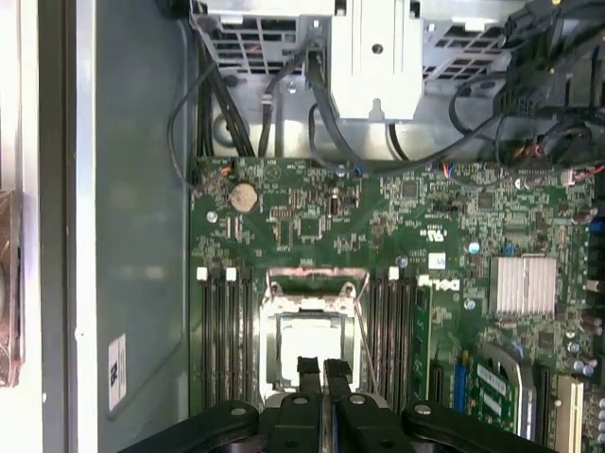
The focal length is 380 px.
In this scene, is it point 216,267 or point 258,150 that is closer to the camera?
point 216,267

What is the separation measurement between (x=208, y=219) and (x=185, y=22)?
0.14 meters

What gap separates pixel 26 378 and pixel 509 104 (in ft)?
1.35

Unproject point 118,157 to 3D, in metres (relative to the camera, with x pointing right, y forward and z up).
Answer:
(-0.081, 0.164, 0.033)

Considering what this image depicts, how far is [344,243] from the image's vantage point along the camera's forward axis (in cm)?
28.2

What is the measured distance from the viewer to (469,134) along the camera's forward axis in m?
0.26

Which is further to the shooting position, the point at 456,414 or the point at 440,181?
the point at 440,181

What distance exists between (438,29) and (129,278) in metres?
0.21

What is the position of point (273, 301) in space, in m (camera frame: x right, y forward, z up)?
(-0.021, 0.277, -0.052)

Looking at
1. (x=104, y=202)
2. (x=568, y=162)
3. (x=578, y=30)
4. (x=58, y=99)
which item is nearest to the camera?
(x=58, y=99)

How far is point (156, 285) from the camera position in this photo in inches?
8.65

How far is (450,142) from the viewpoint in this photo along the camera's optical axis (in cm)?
29.4

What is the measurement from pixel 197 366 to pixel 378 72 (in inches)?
9.42

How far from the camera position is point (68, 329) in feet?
0.43

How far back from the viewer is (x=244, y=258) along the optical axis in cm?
28.1

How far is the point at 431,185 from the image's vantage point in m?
0.28

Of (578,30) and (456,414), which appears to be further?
(578,30)

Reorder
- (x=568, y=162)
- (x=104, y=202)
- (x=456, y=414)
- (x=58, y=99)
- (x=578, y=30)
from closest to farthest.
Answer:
1. (x=456, y=414)
2. (x=58, y=99)
3. (x=104, y=202)
4. (x=578, y=30)
5. (x=568, y=162)

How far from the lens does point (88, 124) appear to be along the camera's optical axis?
12.8 cm

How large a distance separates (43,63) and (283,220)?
0.18 metres

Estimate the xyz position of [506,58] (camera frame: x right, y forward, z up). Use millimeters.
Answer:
(135, 244, 114)

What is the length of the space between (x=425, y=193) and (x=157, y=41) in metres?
0.21

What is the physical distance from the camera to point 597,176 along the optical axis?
28.3 centimetres
